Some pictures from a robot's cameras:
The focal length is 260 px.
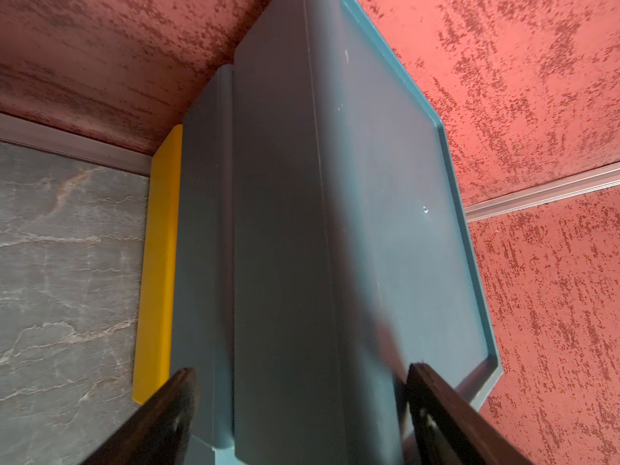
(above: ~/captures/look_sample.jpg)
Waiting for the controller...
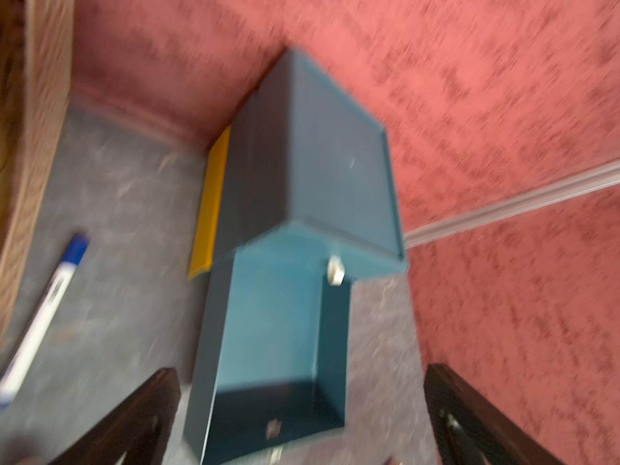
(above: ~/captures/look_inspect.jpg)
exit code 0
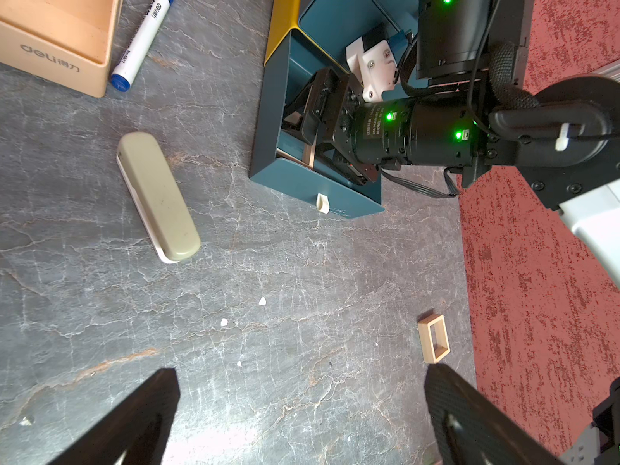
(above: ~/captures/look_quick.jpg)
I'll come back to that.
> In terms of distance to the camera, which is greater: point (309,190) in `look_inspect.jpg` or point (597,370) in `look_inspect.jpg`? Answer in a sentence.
When point (309,190) in `look_inspect.jpg` and point (597,370) in `look_inspect.jpg` are compared by camera distance, the farther is point (597,370) in `look_inspect.jpg`.
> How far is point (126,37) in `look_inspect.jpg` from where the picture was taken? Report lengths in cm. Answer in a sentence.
Relative to the camera, point (126,37) in `look_inspect.jpg` sits at a depth of 28.4 centimeters.
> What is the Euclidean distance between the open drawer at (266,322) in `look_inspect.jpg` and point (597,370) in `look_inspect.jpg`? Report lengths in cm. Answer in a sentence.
The straight-line distance between the open drawer at (266,322) in `look_inspect.jpg` and point (597,370) in `look_inspect.jpg` is 66.8 centimeters.
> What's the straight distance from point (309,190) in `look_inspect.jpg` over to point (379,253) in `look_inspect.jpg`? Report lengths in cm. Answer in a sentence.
Taking depth into account, point (309,190) in `look_inspect.jpg` and point (379,253) in `look_inspect.jpg` are 10.6 centimeters apart.
